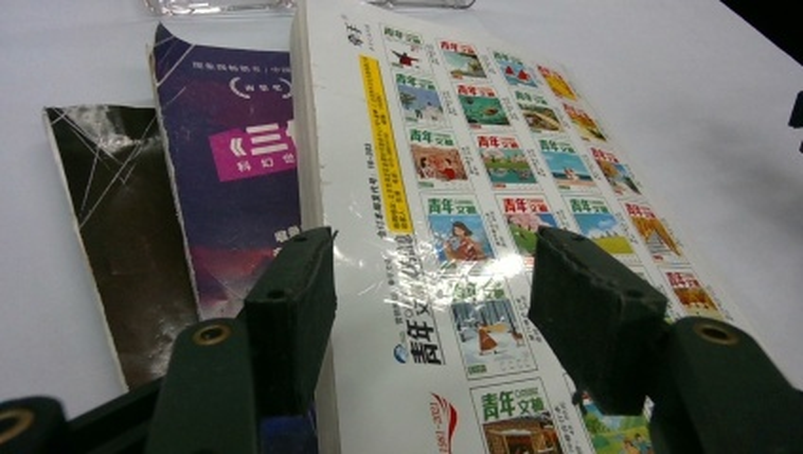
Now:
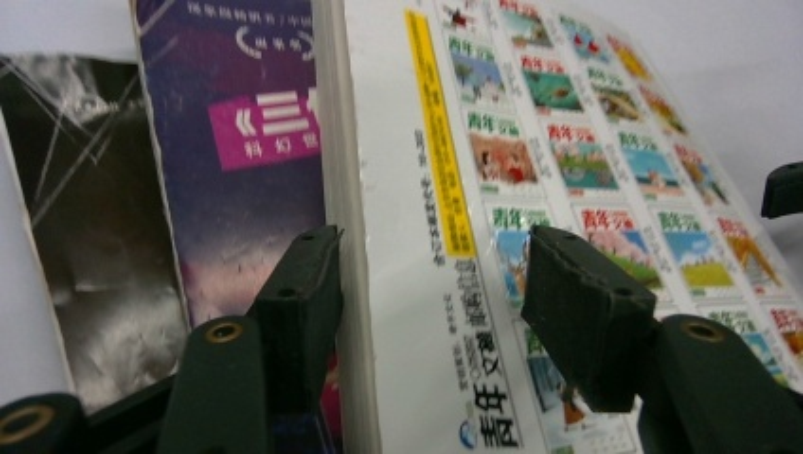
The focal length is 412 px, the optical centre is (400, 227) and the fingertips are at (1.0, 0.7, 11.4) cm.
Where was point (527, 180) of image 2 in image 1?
[458, 178]
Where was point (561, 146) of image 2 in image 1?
[488, 152]
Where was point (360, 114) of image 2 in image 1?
[320, 132]
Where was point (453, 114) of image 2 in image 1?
[397, 131]
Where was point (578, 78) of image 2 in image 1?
[507, 100]
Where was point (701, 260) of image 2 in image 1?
[606, 234]
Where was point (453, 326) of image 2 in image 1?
[392, 280]
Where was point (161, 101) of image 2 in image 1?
[174, 133]
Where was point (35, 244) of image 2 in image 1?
[82, 242]
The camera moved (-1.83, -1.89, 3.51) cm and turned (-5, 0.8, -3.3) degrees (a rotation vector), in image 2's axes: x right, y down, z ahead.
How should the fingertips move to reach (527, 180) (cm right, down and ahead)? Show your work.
Match in image 1: (458, 178)
Lens distortion: small
Corrected for the turn = (458, 178) rotated by (5, -0.8, 3.3) degrees = (457, 145)
Parallax in x = 457 − 527 = -70 px
Pixels from centre = 457 − 400 = 57 px
Depth = (focal length × move right − pixels from centre × move ahead) ÷ parallax = (412 × (-1.83) − 57 × 3.51) ÷ (-70) = (-753.96 − 200.07) ÷ (-70) = -954.03 ÷ (-70) = 13.6 cm
Right of the camera = (x − centre x) × depth ÷ focal length = (527 − 400) × 13.6 ÷ 412 = 4.2 cm
Down from the camera = (y − centre y) × depth ÷ focal length = (180 − 227) × 13.6 ÷ 412 = -1.6 cm
From the fingertips = (right, down, depth) − fingertips = (4.2, -1.6, 13.6) − (1.0, 0.7, 11.4) = (3.2, -2.3, 2.2) cm
Between the fingers? no
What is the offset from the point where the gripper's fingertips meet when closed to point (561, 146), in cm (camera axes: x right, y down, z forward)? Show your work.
Match in image 1: (488, 152)
Lens distortion: small
Corrected for the turn = (488, 152) rotated by (5, -0.8, 3.3) degrees = (489, 120)
Parallax in x = 489 − 561 = -72 px
Pixels from centre = 489 − 400 = 89 px
Depth = (focal length × move right − pixels from centre × move ahead) ÷ parallax = (412 × (-1.83) − 89 × 3.51) ÷ (-72) = (-753.96 − 312.39) ÷ (-72) = -1066.35 ÷ (-72) = 14.8 cm
Right of the camera = (x − centre x) × depth ÷ focal length = (561 − 400) × 14.8 ÷ 412 = 5.8 cm
Down from the camera = (y − centre y) × depth ÷ focal length = (146 − 227) × 14.8 ÷ 412 = -2.9 cm
From the fingertips = (right, down, depth) − fingertips = (5.8, -2.9, 14.8) − (1.0, 0.7, 11.4) = (4.8, -3.6, 3.4) cm
Between the fingers? no
